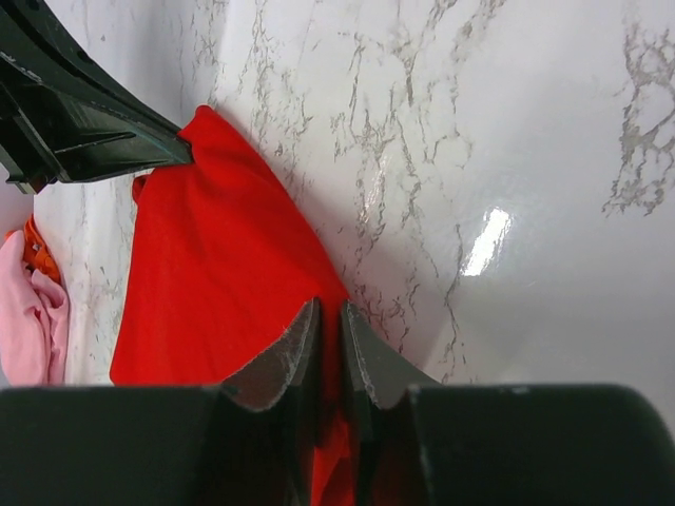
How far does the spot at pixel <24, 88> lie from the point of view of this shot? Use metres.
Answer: About 0.224 metres.
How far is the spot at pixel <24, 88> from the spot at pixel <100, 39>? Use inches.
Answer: Around 8.2 inches, point to point.
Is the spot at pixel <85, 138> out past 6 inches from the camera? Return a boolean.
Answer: True
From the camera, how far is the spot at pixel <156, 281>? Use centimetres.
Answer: It's roughly 28.3 centimetres from the lens.
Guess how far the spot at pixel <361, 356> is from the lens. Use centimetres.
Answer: Approximately 9.5 centimetres.
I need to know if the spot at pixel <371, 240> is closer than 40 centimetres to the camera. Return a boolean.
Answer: True
